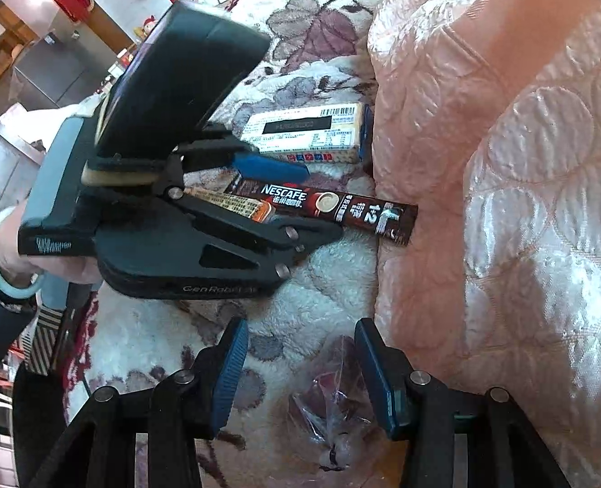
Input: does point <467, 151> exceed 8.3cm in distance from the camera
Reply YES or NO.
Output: YES
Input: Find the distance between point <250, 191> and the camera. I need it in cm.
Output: Around 20.7cm.
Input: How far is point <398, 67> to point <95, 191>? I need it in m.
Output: Somewhere around 0.178m.
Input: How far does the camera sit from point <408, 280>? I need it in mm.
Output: Close to 142mm.
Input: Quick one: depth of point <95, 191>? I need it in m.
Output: Close to 0.075m.
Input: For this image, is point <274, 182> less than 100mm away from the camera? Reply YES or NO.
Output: NO
